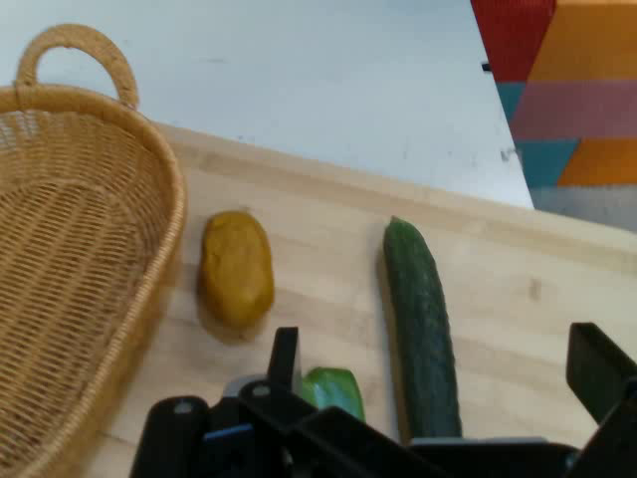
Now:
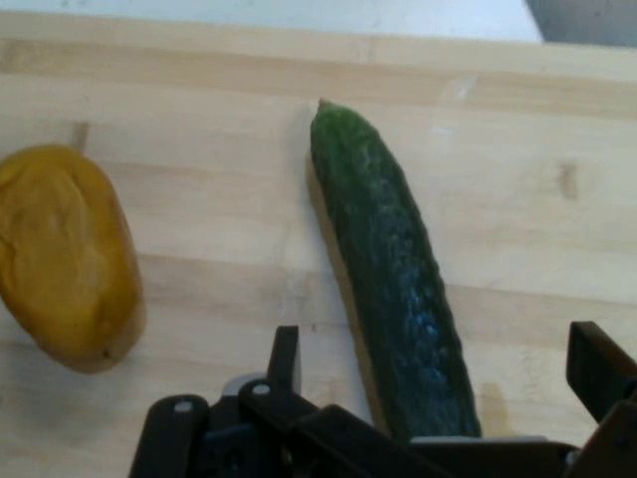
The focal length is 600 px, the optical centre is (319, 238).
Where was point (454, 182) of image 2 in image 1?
[465, 278]
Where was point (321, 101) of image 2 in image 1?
[393, 217]
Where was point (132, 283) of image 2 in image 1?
[274, 292]
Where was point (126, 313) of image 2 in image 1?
[268, 308]
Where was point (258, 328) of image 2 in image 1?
[333, 340]
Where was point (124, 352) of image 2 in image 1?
[254, 337]
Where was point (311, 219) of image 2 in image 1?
[374, 284]
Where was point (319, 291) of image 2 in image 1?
[374, 325]
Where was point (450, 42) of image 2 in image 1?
[474, 198]
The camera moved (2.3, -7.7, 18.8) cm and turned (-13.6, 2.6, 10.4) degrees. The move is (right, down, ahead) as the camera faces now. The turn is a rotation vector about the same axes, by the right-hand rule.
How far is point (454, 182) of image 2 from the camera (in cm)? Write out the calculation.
Match in image 1: (465, 278)
Lens distortion: small
Corrected for the turn = (465, 278) rotated by (13.6, -2.6, -10.4) degrees = (431, 111)
Disparity in y = 111 − 182 = -71 px
Pixels from centre = 111 − 238 = -127 px
Depth = (focal length × move down − pixels from centre × move ahead) / disparity = (600 × (-7.7) − (-127) × 18.8) / (-71) = (-4620 − (-2387.6)) / (-71) = -2232.4 / (-71) = 31.4 cm
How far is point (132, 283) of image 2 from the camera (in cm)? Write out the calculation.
Match in image 1: (274, 292)
Lens distortion: small
Corrected for the turn = (274, 292) rotated by (13.6, -2.6, -10.4) degrees = (244, 159)
Disparity in y = 159 − 283 = -124 px
Pixels from centre = 159 − 238 = -79 px
Depth = (focal length × move down − pixels from centre × move ahead) / disparity = (600 × (-7.7) − (-79) × 18.8) / (-124) = (-4620 − (-1485.2)) / (-124) = -3134.8 / (-124) = 25.3 cm
